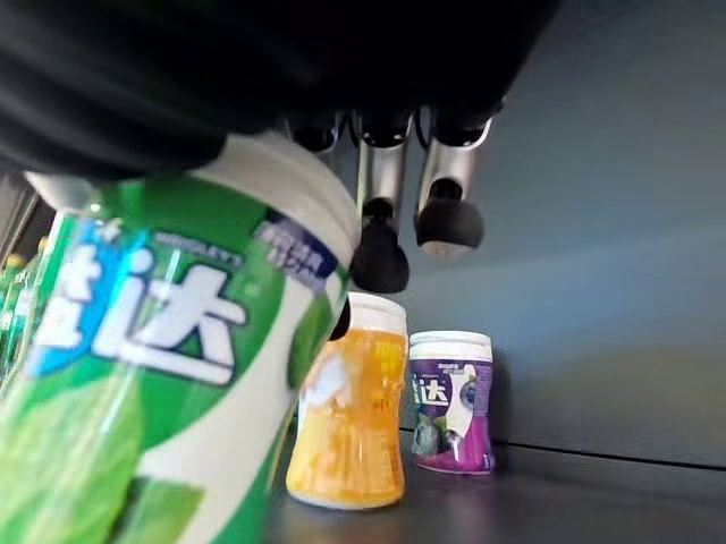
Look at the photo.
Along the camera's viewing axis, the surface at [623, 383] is 22.4 cm out.
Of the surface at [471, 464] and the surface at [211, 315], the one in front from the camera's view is the surface at [211, 315].
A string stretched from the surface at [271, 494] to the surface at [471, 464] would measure 13.3 cm.
